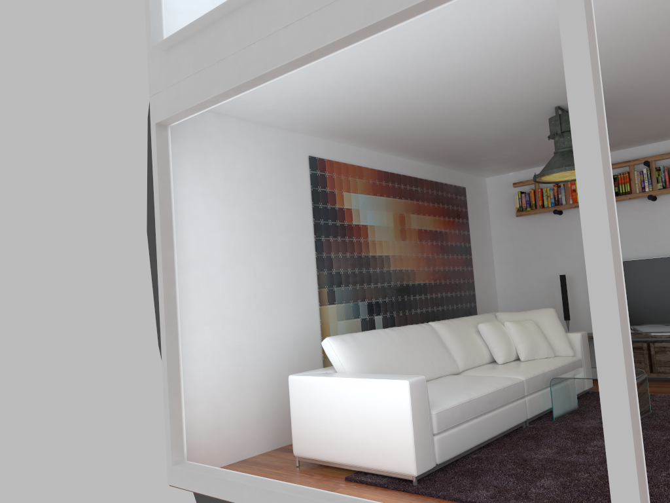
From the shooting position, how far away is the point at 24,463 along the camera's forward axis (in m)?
4.10

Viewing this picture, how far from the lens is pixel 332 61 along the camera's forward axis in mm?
3493

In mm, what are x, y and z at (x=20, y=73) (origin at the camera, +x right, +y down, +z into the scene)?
(-2489, -1406, 4593)

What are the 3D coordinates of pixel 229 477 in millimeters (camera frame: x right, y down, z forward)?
(-565, 1216, 3122)

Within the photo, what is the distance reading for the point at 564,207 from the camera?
6.73 m

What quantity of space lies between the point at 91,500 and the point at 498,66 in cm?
429

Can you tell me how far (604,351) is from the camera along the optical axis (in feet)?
6.16

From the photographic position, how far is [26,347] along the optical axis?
4.44m

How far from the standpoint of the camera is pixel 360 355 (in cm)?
395

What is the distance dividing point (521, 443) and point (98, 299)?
142 inches

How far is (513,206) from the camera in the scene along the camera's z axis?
7292 mm

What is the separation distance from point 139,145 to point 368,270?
248cm

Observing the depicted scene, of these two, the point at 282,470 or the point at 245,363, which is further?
the point at 245,363

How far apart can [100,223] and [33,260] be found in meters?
0.72

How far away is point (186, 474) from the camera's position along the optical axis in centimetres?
352

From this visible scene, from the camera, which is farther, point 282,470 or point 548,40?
point 282,470

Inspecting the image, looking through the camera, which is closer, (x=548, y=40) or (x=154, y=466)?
(x=548, y=40)

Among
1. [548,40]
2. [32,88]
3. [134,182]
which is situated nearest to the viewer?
[548,40]

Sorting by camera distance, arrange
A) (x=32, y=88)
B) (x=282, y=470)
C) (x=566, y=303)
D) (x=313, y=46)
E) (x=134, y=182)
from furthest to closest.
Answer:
(x=566, y=303), (x=134, y=182), (x=32, y=88), (x=282, y=470), (x=313, y=46)

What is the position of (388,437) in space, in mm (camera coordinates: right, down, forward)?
(306, 1066, 3334)

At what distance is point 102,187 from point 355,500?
12.4 feet

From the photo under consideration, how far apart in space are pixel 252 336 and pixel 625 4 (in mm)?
3139

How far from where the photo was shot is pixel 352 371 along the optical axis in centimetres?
385
